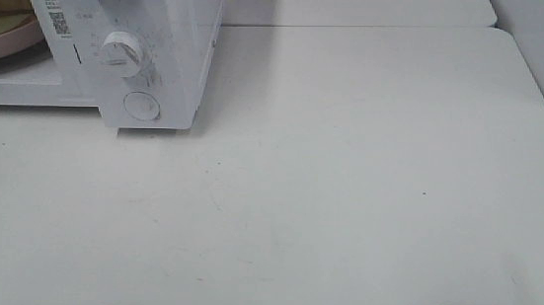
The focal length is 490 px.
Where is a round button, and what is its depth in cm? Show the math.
Position in the image: (140, 104)
Edge pixels: (124, 106), (159, 106)
Size in the image = 159 - 124 = 35 px
Actual size: about 3.5 cm
Distance = focal length * actual size / size in the image = 490 * 3.5 / 35 = 49.0 cm
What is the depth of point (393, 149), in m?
0.53
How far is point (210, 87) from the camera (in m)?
0.60
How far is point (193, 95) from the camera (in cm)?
51.9
